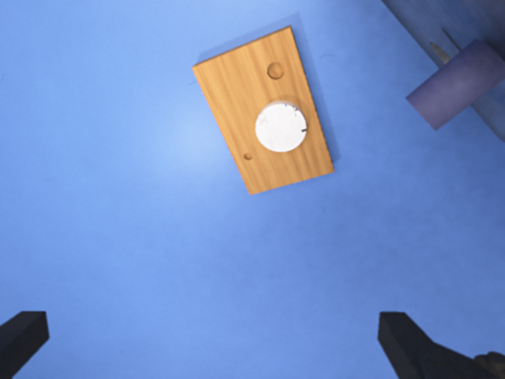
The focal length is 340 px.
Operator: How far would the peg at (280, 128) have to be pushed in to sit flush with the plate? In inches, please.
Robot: Approximately 0.3 inches.
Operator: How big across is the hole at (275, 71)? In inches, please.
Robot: Approximately 0.4 inches.
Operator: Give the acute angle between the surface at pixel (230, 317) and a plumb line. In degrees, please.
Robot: Approximately 90 degrees.
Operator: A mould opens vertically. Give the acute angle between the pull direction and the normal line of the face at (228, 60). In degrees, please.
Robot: Approximately 1 degree.
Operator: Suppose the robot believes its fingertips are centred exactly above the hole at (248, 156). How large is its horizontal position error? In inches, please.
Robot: Approximately 0.8 inches.
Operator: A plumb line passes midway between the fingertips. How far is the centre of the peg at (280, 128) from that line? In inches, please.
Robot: Approximately 0.7 inches.
